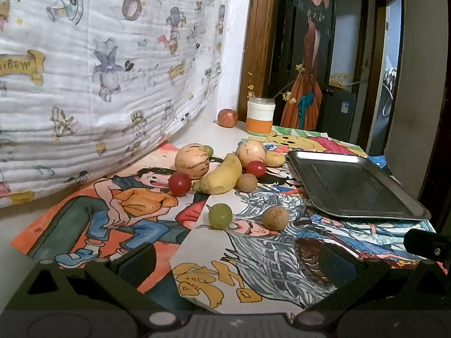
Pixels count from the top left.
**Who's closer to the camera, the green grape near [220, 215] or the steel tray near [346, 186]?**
The green grape

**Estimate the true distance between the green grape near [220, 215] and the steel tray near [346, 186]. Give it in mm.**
Around 276 millimeters

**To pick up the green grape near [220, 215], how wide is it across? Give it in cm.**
Around 2.5 centimeters

